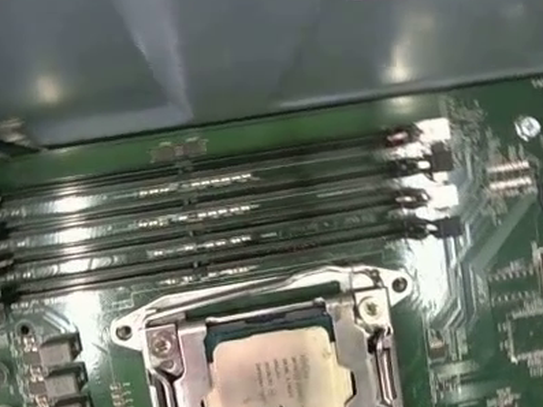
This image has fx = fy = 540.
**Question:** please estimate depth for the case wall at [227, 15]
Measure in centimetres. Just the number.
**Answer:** 8.0

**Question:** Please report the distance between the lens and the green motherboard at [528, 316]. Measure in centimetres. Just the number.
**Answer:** 19.3

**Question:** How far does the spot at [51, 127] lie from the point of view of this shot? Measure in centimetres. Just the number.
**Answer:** 16.3

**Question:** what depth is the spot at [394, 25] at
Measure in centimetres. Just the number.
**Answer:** 9.9

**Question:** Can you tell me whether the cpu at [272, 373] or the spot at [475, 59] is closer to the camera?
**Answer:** spot at [475, 59]

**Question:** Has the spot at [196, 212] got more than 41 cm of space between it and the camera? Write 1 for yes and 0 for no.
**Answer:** 0

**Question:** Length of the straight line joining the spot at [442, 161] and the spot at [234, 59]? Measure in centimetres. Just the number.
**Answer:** 8.9

